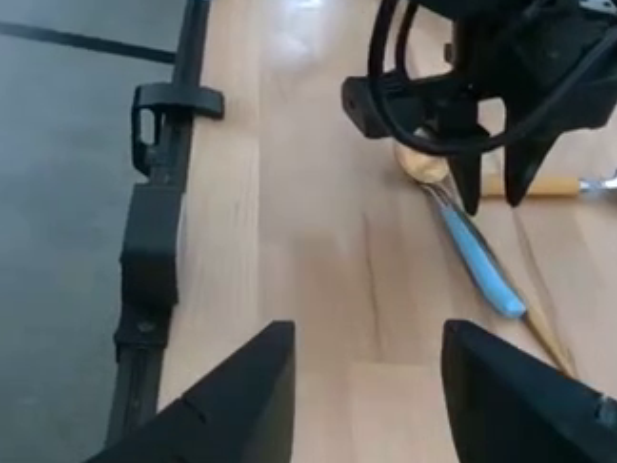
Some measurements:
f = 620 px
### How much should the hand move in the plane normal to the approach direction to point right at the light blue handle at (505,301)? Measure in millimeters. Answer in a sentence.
The in-plane displacement from the gripper axis to the light blue handle at (505,301) amounts to 102 mm right and 107 mm down.

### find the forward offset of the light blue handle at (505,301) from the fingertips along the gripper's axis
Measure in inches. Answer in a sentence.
In the pointing direction, the distance still to close between the jaws and the light blue handle at (505,301) is 9.0 in.

